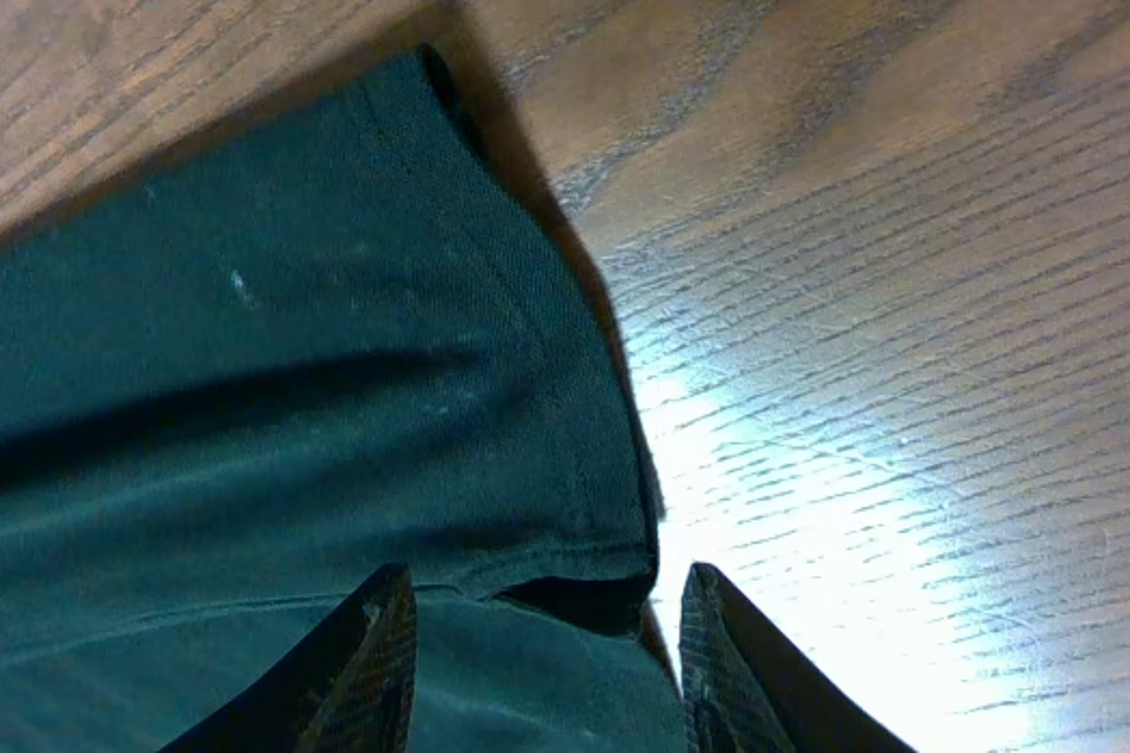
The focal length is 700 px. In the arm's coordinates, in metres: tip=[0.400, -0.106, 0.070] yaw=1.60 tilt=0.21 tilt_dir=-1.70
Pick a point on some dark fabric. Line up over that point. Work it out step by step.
Dark fabric: pixel (257, 393)
Spot straight below the gripper: (619, 384)
Error right in the picture ~ -0.098 m
Error up in the picture ~ -0.014 m
Picture right, in the arm's axes = (cos(yaw), sin(yaw)) = (cos(1.60), sin(1.60)) = (-0.029, 1.000)
Picture up, in the arm's axes = (-sin(yaw), cos(yaw)) = (-1.000, -0.029)
Move = error right * picture right + error up * picture up = -0.098 * (-0.029, 1.000) + (-0.014) * (-1.000, -0.029) = (0.017, -0.098) m
Target = tip + move = (0.400, -0.106) + (0.017, -0.098) = (0.417, -0.204) m
Length of the move = sqrt(0.017**2 + (-0.098)**2) = 0.099 m
Lined up before moving (within 0.02 m)? 0.099 >= 0.02, so no
